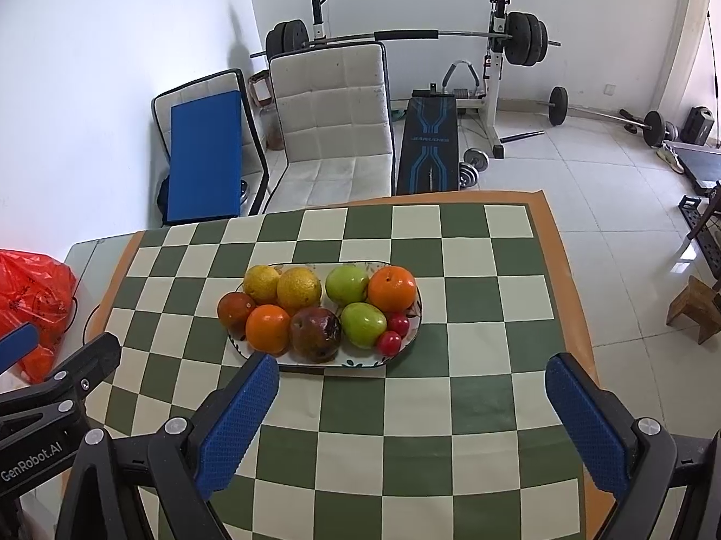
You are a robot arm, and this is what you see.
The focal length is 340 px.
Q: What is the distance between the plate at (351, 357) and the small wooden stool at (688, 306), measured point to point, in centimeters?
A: 138.2 cm
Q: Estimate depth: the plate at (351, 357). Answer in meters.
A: 0.398 m
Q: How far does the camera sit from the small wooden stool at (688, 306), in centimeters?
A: 102.2 cm
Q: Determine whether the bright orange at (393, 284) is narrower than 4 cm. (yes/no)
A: No
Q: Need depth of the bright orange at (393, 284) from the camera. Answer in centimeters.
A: 40.7 cm
